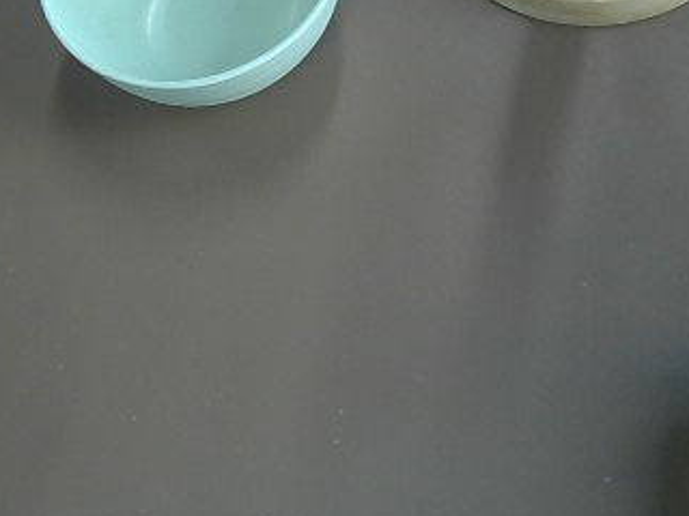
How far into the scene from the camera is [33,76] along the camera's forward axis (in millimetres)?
475

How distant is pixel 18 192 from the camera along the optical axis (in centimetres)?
45.6

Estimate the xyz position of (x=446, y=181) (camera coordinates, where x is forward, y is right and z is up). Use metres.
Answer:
(0.427, 0.044, 0.033)

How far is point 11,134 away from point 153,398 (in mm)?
150

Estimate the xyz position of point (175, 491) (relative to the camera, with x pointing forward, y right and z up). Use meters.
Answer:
(0.400, -0.068, -0.094)

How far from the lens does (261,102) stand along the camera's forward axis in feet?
1.49

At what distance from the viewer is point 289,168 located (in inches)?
17.32

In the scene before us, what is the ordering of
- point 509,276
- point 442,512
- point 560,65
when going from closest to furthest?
point 442,512 → point 509,276 → point 560,65

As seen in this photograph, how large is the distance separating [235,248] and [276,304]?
0.106 feet

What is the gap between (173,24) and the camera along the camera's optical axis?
18.06 inches

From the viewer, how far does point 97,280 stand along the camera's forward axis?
1.428 feet

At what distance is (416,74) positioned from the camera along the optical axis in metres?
0.45

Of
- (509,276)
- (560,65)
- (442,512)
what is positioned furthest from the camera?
(560,65)

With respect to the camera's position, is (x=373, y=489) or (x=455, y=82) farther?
(x=455, y=82)

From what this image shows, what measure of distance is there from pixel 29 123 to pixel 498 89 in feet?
0.72

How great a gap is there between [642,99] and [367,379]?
0.17 meters

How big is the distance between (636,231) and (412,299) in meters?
0.10

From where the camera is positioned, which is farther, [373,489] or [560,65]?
[560,65]

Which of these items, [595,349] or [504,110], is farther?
[504,110]

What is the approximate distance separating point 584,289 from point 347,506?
0.422 ft

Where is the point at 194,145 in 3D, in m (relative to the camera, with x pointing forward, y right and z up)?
(0.450, -0.068, 0.051)

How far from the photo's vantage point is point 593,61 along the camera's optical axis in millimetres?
436

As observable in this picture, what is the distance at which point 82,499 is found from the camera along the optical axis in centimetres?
40.4
